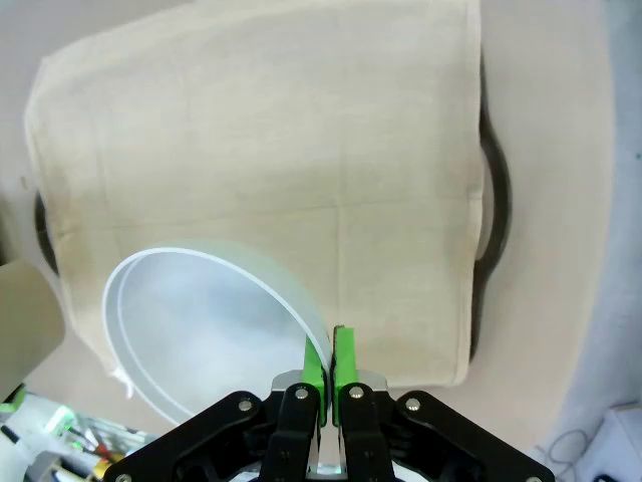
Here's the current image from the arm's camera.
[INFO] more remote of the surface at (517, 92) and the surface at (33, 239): The surface at (33, 239)
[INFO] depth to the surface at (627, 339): 121 centimetres
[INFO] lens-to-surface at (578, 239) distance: 25 centimetres
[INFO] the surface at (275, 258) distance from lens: 29 centimetres
